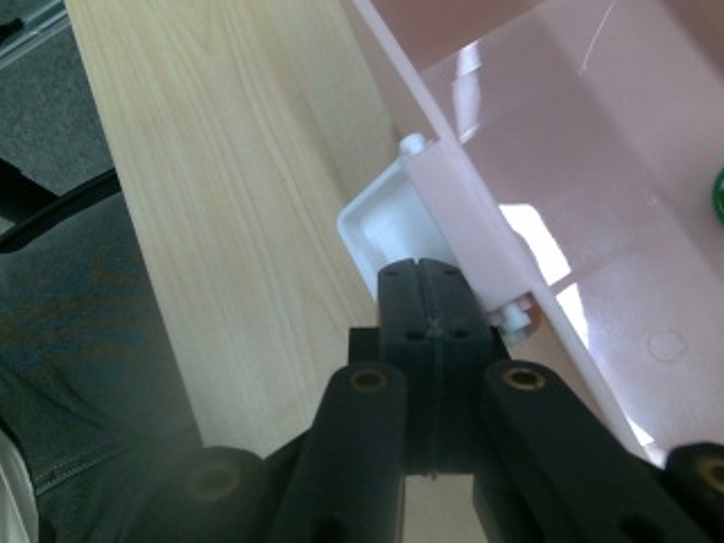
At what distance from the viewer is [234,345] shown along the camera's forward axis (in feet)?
0.760

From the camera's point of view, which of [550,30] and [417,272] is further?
[550,30]

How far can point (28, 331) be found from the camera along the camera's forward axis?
1.098 feet

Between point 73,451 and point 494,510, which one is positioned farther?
point 73,451

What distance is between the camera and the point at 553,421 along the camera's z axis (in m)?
0.063

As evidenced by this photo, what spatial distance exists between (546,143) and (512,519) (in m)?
0.179

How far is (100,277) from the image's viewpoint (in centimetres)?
34.0

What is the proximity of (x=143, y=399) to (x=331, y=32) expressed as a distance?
26.7 cm

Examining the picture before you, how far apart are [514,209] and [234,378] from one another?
147 millimetres

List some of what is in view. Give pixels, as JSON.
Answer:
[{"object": "white latch", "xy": [383, 234]}]

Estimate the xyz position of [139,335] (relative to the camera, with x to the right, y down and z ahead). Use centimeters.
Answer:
(-15.1, 4.4, 33.6)

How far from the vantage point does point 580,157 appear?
20.5 cm

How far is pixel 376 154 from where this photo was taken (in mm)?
229

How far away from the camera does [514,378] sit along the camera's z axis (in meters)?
0.075

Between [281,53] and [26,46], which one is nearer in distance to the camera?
[281,53]

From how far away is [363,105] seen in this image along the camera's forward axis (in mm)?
235

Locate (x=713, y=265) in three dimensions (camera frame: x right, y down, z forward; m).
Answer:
(0.137, -0.002, 0.187)

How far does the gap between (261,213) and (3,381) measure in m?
0.232
